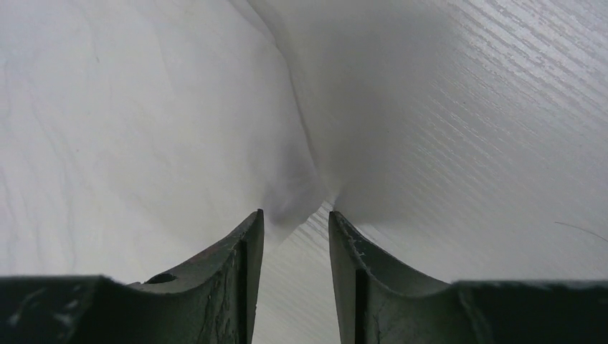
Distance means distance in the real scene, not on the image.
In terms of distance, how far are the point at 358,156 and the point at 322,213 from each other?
0.04 meters

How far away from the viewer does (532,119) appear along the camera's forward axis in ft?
0.35

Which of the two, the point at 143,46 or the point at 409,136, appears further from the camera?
the point at 143,46

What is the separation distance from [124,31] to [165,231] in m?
0.11

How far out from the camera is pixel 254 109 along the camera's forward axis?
141 millimetres

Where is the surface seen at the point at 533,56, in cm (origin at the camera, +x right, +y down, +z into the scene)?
(7.6, -3.9, 10.1)

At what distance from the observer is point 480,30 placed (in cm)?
10.3

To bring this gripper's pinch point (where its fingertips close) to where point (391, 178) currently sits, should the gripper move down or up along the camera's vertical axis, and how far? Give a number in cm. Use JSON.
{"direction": "up", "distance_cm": 1.8}

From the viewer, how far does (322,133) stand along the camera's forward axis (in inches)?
5.31

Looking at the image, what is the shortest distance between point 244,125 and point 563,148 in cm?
12.6

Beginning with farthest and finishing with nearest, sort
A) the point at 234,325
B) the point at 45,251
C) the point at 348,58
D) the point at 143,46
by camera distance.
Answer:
the point at 45,251
the point at 143,46
the point at 348,58
the point at 234,325

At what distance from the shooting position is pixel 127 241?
0.21 metres

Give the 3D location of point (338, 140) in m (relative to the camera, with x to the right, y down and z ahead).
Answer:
(0.015, -0.015, 0.134)

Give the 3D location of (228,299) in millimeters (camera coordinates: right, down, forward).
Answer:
(-18, 30, 74)

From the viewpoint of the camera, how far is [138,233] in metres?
0.20

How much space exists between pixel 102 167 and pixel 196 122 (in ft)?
0.27

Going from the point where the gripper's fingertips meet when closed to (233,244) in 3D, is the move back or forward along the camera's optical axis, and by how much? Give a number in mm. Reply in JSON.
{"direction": "back", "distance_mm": 50}

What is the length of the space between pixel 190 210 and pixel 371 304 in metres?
0.14

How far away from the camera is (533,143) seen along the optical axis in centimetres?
11.1

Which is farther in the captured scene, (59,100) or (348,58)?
(59,100)

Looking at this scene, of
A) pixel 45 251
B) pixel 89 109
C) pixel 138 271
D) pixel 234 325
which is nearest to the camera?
pixel 234 325

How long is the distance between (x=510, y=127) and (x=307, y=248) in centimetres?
10.5

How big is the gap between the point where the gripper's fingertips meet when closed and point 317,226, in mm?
13

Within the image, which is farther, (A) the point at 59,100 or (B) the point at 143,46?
(A) the point at 59,100

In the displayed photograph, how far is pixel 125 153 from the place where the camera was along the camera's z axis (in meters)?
0.18

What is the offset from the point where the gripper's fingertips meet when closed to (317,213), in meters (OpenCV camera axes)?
(0.011, -0.001, 0.002)

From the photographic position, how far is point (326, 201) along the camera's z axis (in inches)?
5.80
